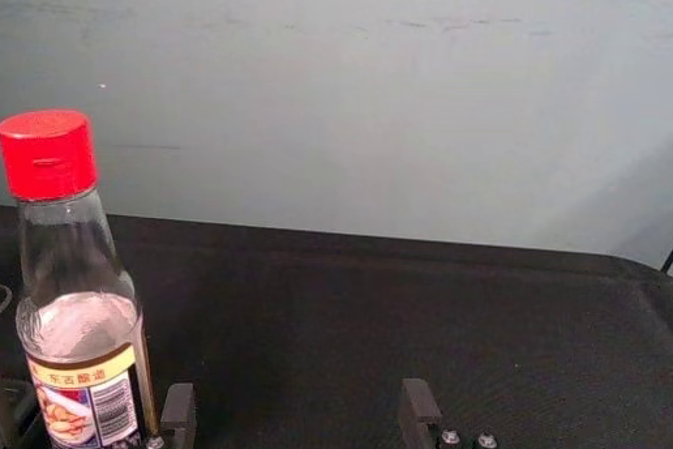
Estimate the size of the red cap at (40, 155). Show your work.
Actual size ≈ 2.9 cm
Edges: (4, 161), (92, 148)
Size in the image = √((92 - 4)² + (161 - 148)²) = 89 px
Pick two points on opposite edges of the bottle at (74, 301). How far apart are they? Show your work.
Actual size ≈ 4.6 cm
Edges: (17, 317), (132, 285)
Size in the image = √((132 - 17)² + (317 - 285)²) = 119 px
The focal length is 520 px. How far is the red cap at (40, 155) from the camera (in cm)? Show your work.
Distance = focal length · actual size / size in the image = 520 · 2.9 / 89 = 16.9 cm
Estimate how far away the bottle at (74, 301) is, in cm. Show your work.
Distance = focal length · actual size / size in the image = 520 · 4.6 / 119 = 20.1 cm
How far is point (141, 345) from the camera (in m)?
0.224
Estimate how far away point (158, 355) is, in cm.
32.3
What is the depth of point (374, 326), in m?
0.350
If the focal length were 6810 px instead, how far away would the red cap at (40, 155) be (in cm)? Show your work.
Distance = focal length · actual size / size in the image = 6810 · 2.9 / 89 = 221.9 cm
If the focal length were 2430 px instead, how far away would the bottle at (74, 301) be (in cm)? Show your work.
Distance = focal length · actual size / size in the image = 2430 · 4.6 / 119 = 93.9 cm
